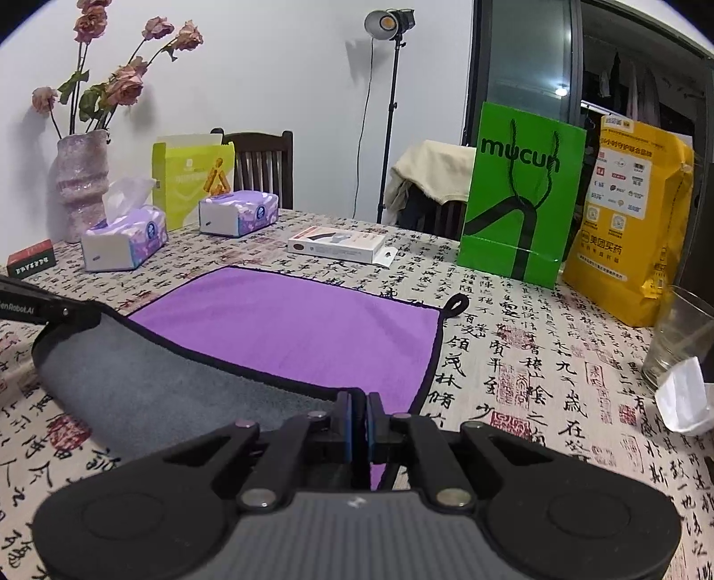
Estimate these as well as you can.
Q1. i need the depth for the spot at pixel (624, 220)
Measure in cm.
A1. ~35.2 centimetres

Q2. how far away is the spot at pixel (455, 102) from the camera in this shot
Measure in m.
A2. ~1.500 metres

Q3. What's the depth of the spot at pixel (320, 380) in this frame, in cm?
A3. ~22.9 centimetres

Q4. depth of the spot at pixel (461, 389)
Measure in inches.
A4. ~9.4 inches

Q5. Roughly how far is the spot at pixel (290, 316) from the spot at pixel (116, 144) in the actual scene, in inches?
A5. ~29.9 inches

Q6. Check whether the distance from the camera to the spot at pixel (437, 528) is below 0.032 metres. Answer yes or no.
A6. No

